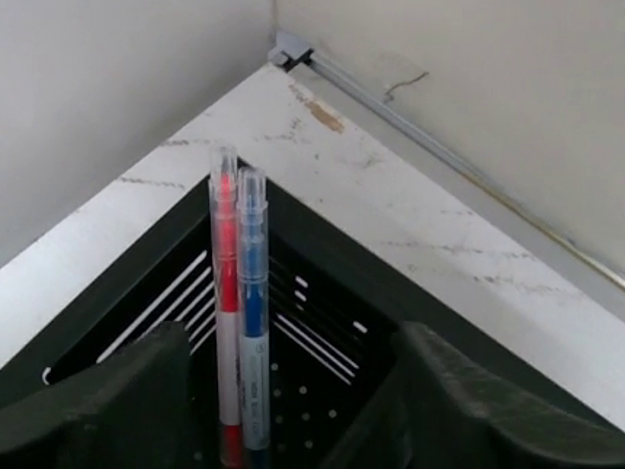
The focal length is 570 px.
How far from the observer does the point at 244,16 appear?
0.400 metres

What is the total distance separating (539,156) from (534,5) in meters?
0.088

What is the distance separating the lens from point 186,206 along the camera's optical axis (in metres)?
0.183

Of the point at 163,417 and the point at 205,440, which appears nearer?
the point at 163,417

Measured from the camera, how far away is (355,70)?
0.399m

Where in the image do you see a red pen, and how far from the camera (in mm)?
[227,307], 180 mm

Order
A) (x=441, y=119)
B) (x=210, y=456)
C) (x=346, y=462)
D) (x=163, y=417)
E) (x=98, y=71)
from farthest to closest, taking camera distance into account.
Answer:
(x=441, y=119)
(x=98, y=71)
(x=210, y=456)
(x=346, y=462)
(x=163, y=417)

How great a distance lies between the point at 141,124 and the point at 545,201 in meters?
0.262

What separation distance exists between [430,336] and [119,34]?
27.8 cm

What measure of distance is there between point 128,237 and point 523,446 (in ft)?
0.947

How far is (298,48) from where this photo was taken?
422mm

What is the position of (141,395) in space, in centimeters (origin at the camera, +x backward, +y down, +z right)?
(-11.0, 3.2, -3.4)

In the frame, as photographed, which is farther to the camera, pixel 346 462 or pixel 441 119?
pixel 441 119

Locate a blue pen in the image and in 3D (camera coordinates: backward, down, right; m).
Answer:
(253, 334), at (-0.172, 0.031, -0.018)

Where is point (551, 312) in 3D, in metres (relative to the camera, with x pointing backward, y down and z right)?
(-0.313, 0.044, 0.133)

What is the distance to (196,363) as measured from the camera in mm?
279

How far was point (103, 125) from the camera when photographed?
0.356 metres

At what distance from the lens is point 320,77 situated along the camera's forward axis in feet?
1.344

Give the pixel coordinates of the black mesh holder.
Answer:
(85, 307)

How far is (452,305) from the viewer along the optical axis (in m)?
0.313
